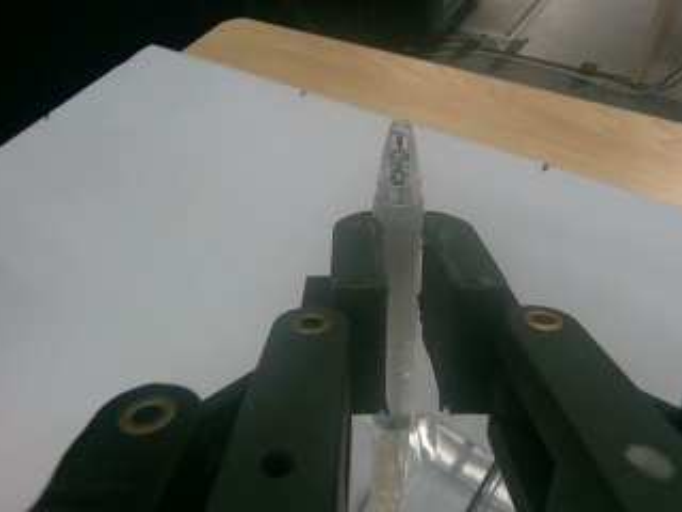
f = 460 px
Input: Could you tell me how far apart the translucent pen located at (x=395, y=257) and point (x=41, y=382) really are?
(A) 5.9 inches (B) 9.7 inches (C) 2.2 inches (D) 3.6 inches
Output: B
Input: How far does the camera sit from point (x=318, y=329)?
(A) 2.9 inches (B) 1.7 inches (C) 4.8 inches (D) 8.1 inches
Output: A
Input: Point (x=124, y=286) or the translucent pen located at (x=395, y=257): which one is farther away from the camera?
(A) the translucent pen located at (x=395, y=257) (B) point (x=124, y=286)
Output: B
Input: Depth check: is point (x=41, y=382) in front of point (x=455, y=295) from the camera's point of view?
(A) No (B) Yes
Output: A
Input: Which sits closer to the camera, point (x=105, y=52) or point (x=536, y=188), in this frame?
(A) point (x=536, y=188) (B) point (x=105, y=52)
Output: A
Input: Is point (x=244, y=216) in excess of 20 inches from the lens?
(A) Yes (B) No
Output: B
